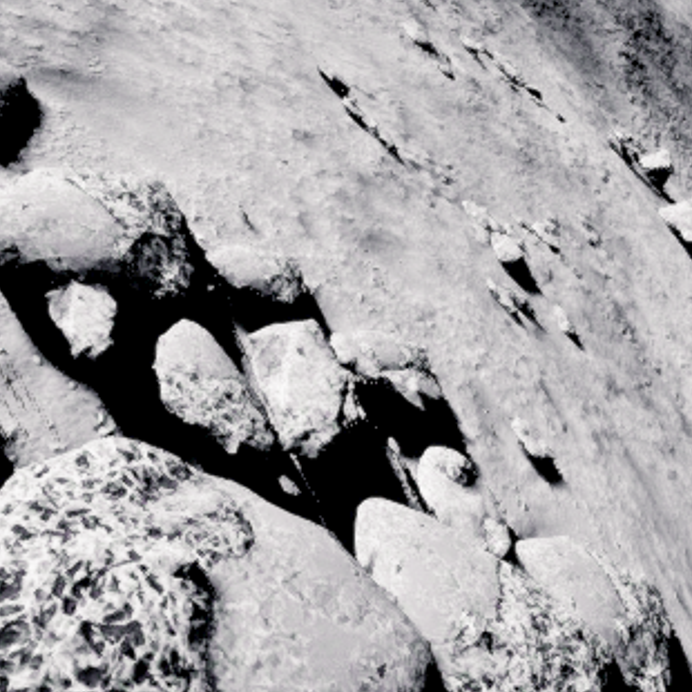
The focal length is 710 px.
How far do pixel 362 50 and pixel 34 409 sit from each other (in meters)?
14.7

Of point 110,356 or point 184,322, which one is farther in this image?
point 184,322

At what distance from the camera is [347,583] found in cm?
395

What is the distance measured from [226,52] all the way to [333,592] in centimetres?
853

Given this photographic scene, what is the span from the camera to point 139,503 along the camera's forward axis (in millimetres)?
3551

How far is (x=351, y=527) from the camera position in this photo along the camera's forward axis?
525cm

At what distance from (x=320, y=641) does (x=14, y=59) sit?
5448mm

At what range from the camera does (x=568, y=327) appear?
13266 mm

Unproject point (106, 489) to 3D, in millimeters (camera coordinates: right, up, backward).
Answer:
(-1124, -666, -3492)

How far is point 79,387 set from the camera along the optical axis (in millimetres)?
4493

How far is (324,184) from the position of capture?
365 inches

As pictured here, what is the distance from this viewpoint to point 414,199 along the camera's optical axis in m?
11.7

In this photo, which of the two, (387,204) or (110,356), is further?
(387,204)

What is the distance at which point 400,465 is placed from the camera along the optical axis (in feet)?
20.2

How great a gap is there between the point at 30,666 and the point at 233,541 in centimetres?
112

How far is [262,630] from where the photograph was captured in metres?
3.39

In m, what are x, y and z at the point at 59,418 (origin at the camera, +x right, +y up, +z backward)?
(-1.65, -0.40, -4.26)

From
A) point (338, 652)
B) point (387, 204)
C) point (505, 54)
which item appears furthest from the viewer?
point (505, 54)

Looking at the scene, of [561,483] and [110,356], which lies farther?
[561,483]

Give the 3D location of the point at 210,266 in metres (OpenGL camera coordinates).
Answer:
(-1.17, 0.71, -6.27)

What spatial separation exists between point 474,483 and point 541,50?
48527 millimetres

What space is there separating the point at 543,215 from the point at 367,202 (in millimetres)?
10269

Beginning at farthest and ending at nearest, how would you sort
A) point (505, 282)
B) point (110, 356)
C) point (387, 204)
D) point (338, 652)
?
point (505, 282)
point (387, 204)
point (110, 356)
point (338, 652)
